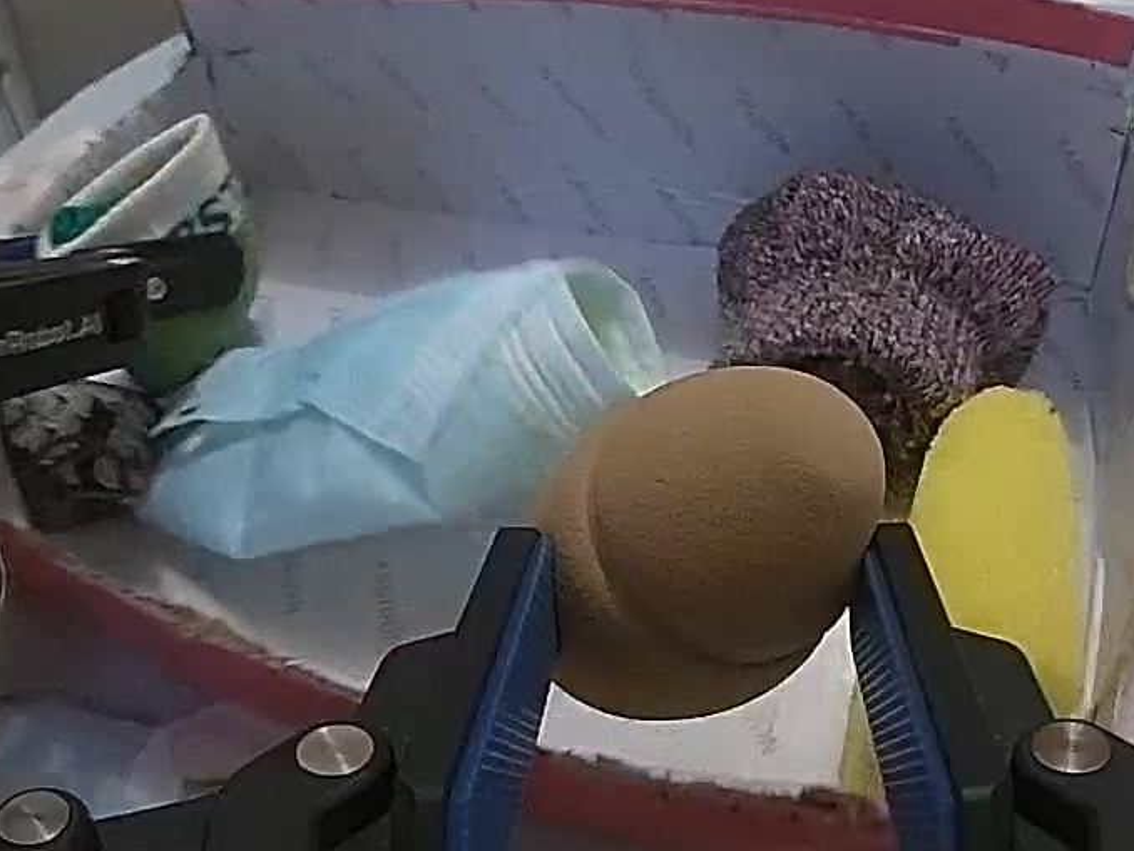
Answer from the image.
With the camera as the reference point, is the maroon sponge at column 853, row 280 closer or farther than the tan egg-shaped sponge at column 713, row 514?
farther
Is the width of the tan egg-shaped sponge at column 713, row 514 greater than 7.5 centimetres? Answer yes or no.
No.
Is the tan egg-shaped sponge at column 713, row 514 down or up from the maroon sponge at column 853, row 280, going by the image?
down
